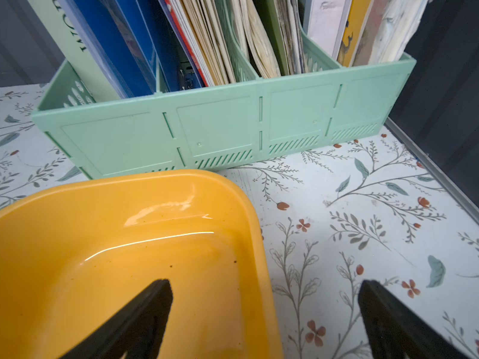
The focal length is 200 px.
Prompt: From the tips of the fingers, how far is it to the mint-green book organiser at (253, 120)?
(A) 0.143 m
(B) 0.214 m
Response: A

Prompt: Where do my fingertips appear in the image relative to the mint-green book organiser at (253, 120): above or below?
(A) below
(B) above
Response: A

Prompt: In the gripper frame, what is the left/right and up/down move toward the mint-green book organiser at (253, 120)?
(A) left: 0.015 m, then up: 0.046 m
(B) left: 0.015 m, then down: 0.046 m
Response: A

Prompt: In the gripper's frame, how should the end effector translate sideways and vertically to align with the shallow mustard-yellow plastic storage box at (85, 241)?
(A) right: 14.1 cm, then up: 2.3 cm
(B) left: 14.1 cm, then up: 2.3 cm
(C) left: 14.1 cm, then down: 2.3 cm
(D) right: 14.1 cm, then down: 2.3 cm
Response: C

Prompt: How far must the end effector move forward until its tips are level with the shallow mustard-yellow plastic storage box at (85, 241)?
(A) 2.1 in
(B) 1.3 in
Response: A

